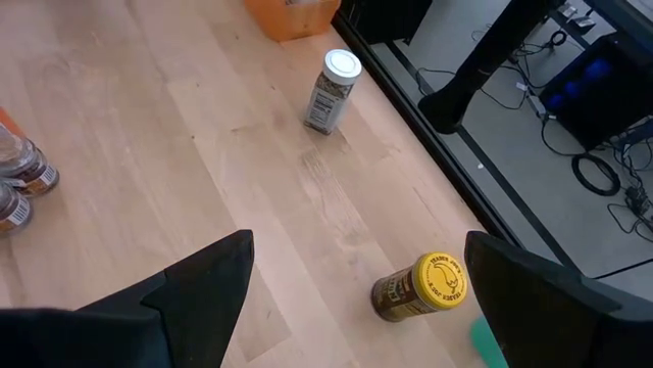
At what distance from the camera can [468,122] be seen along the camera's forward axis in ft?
6.065

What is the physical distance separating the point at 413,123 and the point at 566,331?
461mm

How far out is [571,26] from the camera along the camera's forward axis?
224.3 cm

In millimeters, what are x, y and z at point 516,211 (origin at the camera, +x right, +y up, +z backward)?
(933, -128, -1625)

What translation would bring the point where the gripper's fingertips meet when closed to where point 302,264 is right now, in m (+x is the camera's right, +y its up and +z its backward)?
(-0.039, -0.069, -0.256)

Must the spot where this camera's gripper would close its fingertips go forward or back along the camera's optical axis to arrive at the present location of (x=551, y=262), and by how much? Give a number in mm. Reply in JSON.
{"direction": "back", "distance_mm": 30}

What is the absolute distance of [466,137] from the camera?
1.783m

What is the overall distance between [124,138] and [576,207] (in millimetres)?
2097

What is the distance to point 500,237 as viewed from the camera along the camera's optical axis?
445 millimetres

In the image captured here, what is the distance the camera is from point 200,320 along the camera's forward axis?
0.071m

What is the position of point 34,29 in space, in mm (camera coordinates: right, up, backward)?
(-370, 196, -411)

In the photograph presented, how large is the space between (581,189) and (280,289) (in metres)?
2.092

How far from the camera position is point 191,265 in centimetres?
7.6

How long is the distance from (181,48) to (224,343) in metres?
0.478

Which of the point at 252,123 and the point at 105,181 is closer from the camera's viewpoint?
the point at 105,181

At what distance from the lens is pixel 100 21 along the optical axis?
44.5cm

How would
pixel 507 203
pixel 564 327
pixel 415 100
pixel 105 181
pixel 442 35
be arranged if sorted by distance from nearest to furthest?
pixel 564 327
pixel 105 181
pixel 507 203
pixel 415 100
pixel 442 35

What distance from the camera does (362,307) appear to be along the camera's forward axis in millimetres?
361

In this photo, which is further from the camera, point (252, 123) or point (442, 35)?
point (442, 35)

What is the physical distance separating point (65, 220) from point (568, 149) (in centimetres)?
239.0

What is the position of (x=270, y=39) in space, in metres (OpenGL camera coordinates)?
(-0.091, 0.230, -0.519)

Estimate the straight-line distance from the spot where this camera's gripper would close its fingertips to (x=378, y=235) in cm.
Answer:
30.6

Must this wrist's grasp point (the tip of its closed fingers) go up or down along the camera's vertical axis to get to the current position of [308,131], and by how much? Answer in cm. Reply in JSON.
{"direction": "up", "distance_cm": 9.2}

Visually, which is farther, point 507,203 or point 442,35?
point 442,35

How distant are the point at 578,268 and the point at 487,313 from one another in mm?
1892

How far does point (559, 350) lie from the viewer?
6.8 centimetres

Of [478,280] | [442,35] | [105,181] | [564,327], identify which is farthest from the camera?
[442,35]
